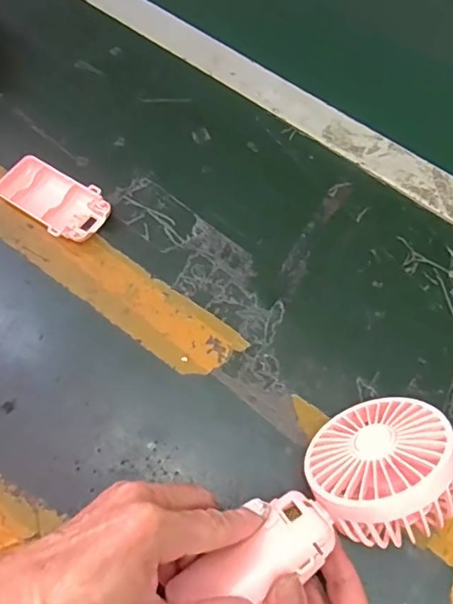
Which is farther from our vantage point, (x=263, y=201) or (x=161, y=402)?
(x=263, y=201)

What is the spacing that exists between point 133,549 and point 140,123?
36.3cm

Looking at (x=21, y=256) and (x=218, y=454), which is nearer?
(x=218, y=454)

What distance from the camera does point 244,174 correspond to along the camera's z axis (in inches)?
18.22

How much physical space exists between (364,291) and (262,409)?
0.123m

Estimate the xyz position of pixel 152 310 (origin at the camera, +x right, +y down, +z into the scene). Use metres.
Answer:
(-0.057, 0.006, 0.414)

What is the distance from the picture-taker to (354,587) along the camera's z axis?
1.003 feet

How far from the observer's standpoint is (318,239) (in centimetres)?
43.6

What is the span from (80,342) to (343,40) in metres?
0.918

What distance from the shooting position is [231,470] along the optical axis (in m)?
0.368

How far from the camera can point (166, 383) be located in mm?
393

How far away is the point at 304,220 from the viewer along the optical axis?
0.443m

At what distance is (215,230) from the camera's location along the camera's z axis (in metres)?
0.442

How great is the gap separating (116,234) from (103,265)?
1.15 inches

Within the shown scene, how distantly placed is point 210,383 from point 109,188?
0.187 meters

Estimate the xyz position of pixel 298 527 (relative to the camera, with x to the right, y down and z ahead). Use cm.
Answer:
(4.0, 12.3, 29.9)

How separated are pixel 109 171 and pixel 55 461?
237 millimetres

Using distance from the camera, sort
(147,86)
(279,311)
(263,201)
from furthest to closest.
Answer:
(147,86) → (263,201) → (279,311)

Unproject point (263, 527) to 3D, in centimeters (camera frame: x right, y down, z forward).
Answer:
(2.0, 12.4, 30.3)

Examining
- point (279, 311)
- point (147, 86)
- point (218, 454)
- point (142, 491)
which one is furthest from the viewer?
point (147, 86)

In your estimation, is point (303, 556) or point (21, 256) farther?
point (21, 256)

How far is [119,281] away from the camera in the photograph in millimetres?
423

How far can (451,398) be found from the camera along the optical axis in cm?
38.5
